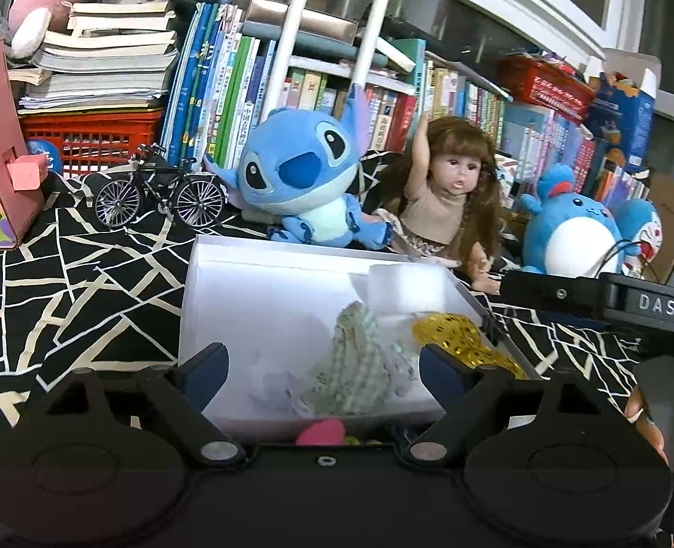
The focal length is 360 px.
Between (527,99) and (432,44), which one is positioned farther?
(527,99)

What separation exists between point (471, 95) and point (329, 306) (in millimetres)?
487

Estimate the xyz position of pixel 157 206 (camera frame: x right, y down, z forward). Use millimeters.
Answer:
(-232, -86, 414)

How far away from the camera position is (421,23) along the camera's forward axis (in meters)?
0.633

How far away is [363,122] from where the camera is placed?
0.439m

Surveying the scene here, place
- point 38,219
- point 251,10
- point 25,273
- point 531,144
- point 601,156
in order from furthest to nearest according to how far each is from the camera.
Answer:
point 601,156, point 531,144, point 251,10, point 38,219, point 25,273

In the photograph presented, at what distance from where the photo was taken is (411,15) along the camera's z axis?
61.8 cm

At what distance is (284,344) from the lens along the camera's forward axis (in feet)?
0.939

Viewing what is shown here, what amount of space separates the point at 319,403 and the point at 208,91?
400 mm

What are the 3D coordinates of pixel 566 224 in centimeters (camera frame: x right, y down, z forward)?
(38.2, -7.9, 49.8)

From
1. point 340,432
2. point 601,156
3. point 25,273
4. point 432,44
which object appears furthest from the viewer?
point 601,156

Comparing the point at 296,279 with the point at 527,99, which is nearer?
the point at 296,279

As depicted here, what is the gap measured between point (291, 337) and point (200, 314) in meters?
0.081

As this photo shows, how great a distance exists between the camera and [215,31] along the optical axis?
1.148 ft

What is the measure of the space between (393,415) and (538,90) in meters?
0.694

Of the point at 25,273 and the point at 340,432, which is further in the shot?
the point at 25,273

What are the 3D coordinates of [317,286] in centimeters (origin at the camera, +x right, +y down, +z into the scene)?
(-2.1, 1.3, 37.3)

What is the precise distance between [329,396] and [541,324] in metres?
0.374

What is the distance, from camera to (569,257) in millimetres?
491

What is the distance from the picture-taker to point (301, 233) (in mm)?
421

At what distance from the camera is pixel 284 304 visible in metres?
0.332

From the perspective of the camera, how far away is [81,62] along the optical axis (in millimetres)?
293

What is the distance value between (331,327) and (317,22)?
42.2 cm
